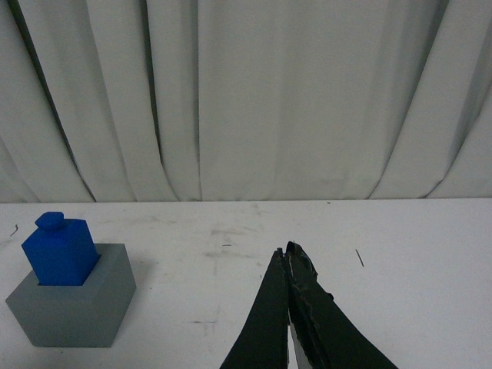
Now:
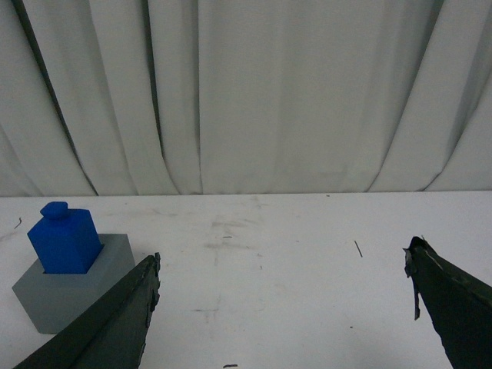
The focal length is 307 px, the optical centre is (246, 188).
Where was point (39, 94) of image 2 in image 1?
[37, 100]
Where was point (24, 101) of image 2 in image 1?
[22, 107]
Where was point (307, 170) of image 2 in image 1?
[307, 177]
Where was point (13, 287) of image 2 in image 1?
[6, 300]
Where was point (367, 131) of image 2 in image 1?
[368, 138]
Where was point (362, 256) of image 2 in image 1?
[363, 265]
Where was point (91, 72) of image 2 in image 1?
[89, 78]
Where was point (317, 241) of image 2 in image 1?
[317, 250]
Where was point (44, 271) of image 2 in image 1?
[39, 283]
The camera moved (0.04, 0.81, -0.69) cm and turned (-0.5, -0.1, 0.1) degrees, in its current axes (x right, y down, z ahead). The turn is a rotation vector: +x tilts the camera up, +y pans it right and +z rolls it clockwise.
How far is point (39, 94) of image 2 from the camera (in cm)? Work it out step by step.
Match in image 1: (37, 100)
Lens distortion: small
Without the rotation = (37, 100) rotated by (0.5, 0.1, -0.1) degrees = (37, 98)
Disparity in y = 98 - 94 = 4 px, too small to triangulate
Depth ≈ 48.6 cm
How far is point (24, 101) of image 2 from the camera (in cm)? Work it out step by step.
Match in image 1: (22, 107)
Lens distortion: small
Without the rotation = (22, 107) rotated by (0.5, 0.1, -0.1) degrees = (22, 105)
Disparity in y = 105 - 101 = 4 px, too small to triangulate
Depth ≈ 49.0 cm
